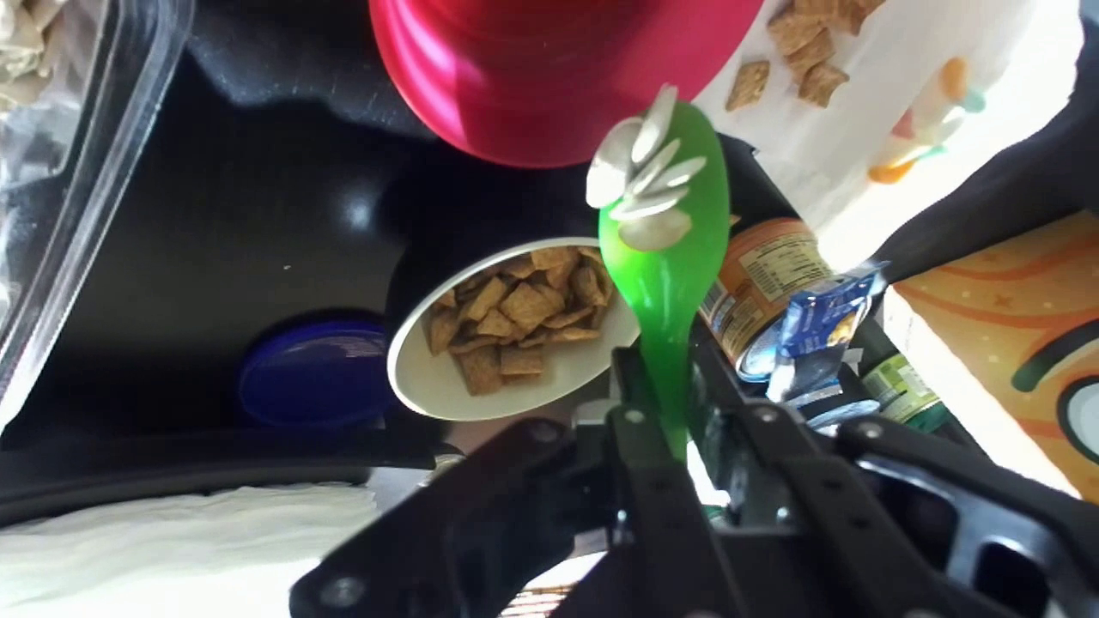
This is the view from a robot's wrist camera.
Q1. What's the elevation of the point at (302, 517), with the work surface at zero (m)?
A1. approximately 0.055 meters

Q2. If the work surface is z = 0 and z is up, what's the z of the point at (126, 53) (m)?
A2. approximately 0.075 meters

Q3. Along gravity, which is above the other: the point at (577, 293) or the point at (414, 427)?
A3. the point at (577, 293)

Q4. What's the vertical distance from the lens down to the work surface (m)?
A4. approximately 0.208 meters

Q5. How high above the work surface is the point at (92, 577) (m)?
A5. approximately 0.063 meters

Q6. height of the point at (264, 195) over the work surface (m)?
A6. approximately 0.000 meters

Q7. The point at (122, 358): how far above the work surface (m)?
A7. approximately 0.000 meters

